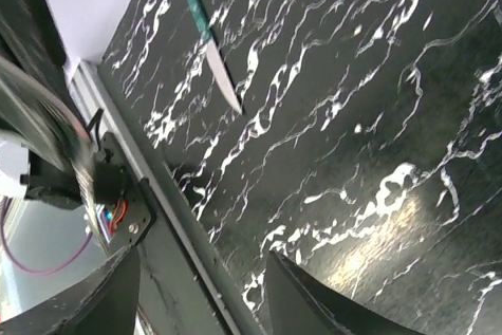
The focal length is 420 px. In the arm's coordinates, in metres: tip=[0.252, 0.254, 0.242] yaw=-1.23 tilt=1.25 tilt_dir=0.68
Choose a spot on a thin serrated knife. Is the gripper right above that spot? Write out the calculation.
Thin serrated knife: at (214, 57)
Going straight down, the gripper lands at: (420, 280)
Offset right in the image ~ -0.197 m
Offset up in the image ~ 0.274 m
Image right, in the arm's axes = (cos(yaw), sin(yaw)) = (cos(-1.23), sin(-1.23)) = (0.334, -0.942)
Image up, in the arm's axes = (-sin(yaw), cos(yaw)) = (0.942, 0.334)
Move = offset right * image right + offset up * image up = -0.197 * (0.334, -0.942) + 0.274 * (0.942, 0.334) = (0.192, 0.277) m
Target = tip + move = (0.252, 0.254) + (0.192, 0.277) = (0.444, 0.531) m
Distance to move = sqrt(0.192**2 + 0.277**2) = 0.337 m
Lined up (within 0.02 m)? 0.337 >= 0.02, so no
